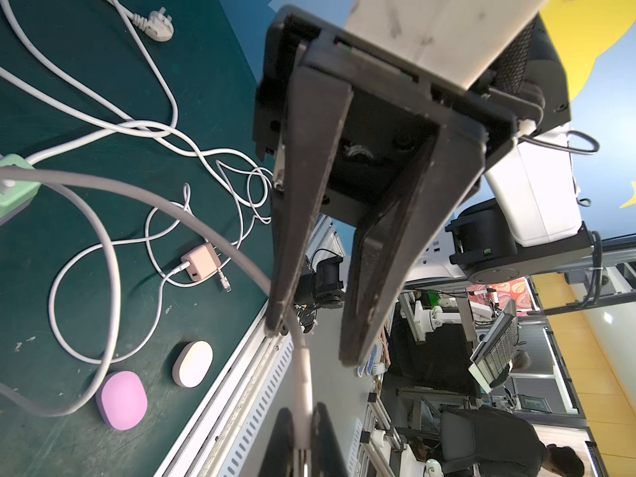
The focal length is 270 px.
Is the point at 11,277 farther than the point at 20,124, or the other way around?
the point at 20,124

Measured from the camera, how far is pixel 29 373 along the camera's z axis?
0.222m

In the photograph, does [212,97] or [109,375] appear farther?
[212,97]

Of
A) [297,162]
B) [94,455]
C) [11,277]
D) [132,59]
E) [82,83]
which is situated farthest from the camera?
[132,59]

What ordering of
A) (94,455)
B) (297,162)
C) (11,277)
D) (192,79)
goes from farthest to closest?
(192,79) > (94,455) > (11,277) > (297,162)

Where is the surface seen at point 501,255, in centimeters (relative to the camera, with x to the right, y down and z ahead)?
(22.4, 2.2, 34.6)

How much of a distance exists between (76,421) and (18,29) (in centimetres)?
38.5

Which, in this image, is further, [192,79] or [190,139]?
[192,79]

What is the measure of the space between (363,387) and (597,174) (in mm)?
723

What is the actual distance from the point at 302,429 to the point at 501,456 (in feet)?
9.012

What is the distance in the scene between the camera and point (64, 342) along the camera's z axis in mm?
248

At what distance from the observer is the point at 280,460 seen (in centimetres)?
6.4

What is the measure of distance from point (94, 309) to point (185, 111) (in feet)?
1.039

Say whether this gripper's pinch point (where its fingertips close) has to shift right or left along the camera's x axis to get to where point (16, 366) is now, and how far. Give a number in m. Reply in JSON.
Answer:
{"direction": "left", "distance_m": 0.269}

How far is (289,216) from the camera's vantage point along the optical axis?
3.41 inches

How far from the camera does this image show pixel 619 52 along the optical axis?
1.642ft

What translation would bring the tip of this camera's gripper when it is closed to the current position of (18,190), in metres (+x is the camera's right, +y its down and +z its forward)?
(-0.227, -0.093, 0.104)

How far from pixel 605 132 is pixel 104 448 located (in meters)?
0.905

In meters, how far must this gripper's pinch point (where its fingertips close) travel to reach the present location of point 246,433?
0.412

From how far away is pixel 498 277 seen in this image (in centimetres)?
36.2

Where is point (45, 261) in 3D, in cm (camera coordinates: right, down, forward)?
(-27.7, 2.1, 25.0)

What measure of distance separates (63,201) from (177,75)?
0.275 metres

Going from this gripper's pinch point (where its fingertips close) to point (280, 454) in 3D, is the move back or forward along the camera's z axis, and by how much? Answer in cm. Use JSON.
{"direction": "back", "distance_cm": 2.5}

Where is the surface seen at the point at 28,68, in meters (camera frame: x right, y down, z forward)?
(-0.307, -0.169, 0.275)

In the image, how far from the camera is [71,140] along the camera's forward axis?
29.4cm

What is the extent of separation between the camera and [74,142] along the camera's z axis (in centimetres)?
29.1

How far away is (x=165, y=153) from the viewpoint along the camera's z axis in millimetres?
392
